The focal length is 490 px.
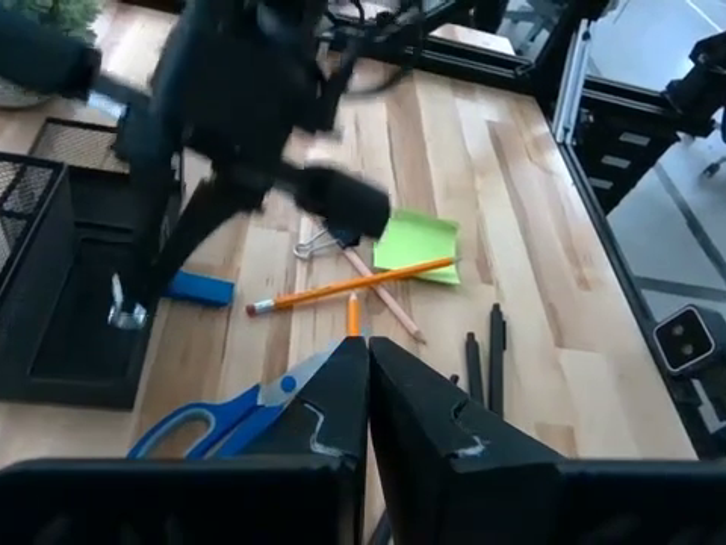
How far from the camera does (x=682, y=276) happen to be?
1.75 m

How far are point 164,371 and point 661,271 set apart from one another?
1.83 m

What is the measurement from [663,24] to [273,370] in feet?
11.61

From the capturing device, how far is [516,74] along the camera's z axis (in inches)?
25.94

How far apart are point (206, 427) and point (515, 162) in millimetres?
439

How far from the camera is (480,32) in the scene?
2.389 feet

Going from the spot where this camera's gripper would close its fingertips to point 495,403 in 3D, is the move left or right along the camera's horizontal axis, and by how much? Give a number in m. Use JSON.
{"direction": "right", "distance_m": 0.090}

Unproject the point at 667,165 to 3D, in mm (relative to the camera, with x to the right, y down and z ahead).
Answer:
(1343, -471, 2244)

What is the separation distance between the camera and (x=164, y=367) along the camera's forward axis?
307 millimetres

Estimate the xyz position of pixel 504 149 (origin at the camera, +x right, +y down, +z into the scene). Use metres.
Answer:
(0.161, -0.142, 0.575)

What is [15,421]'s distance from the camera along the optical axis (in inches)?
10.34

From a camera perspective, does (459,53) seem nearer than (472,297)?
No

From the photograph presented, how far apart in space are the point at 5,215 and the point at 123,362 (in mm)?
118

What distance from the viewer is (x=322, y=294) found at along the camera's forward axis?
37.0 centimetres

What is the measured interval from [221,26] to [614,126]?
0.66m

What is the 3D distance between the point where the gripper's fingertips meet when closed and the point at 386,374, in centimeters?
2.6

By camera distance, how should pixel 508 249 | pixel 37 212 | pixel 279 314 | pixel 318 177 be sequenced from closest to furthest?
pixel 318 177 → pixel 37 212 → pixel 279 314 → pixel 508 249

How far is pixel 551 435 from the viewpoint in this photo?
1.162 ft

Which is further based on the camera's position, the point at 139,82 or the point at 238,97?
the point at 139,82

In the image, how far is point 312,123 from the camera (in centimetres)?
21.1

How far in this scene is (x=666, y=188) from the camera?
2112mm

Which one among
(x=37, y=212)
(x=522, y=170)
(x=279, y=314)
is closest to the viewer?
(x=37, y=212)

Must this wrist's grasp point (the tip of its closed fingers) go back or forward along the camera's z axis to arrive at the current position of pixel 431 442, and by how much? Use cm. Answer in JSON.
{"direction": "back", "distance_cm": 4.7}

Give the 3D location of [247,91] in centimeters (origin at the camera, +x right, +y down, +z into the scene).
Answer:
(-4.8, -7.4, 19.9)

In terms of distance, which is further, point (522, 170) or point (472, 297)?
point (522, 170)

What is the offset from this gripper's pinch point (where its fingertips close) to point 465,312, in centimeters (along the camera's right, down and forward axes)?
(7.9, 1.3, 29.5)
